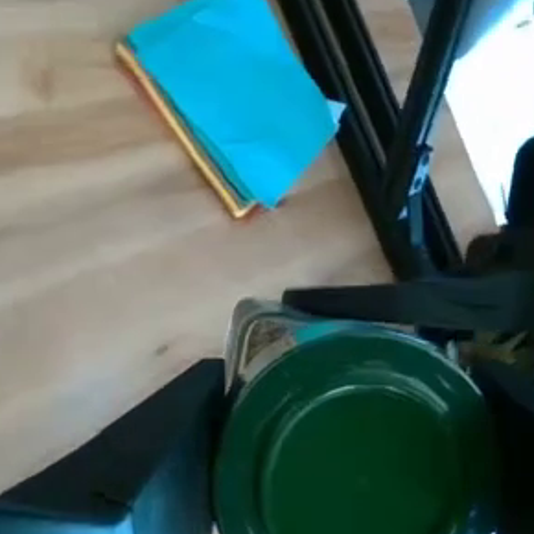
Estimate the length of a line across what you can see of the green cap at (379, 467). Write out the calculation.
Physical size: about 4.1 cm
Edges: (216, 467), (492, 467)
Size in pixels = 492 - 216 = 276 px
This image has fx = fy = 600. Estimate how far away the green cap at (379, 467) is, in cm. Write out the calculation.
Depth = focal length * physical size / size in pixels = 600 * 4.1 / 276 = 8.9 cm
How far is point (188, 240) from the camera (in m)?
0.360
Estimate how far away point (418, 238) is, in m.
0.475
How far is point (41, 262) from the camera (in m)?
0.299
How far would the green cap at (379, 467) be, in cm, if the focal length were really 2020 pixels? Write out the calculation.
Depth = focal length * physical size / size in pixels = 2020 * 4.1 / 276 = 30.0 cm
